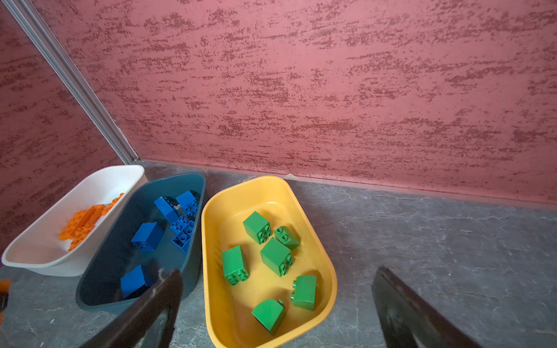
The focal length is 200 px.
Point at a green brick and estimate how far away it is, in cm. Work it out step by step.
Location: (235, 265)
Endpoints: (222, 268), (246, 262)
Size in the image = √((246 - 222)² + (268 - 262)²) = 25 px
Physical size ≈ 3.7 cm
Distance = focal length × physical size / size in the image = 200 × 3.7 / 25 = 29.6 cm
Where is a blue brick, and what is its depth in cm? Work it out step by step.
Location: (148, 237)
Endpoints: (137, 229), (158, 243)
Size in the image = √((158 - 137)² + (243 - 229)²) = 25 px
Physical size ≈ 4.6 cm
Distance = focal length × physical size / size in the image = 200 × 4.6 / 25 = 36.8 cm
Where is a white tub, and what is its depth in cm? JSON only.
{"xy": [43, 251], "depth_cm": 39.8}
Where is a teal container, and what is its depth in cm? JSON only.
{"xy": [119, 256], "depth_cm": 34.8}
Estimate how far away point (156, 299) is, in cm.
7.8
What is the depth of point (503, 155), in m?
0.324
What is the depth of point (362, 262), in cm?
31.0
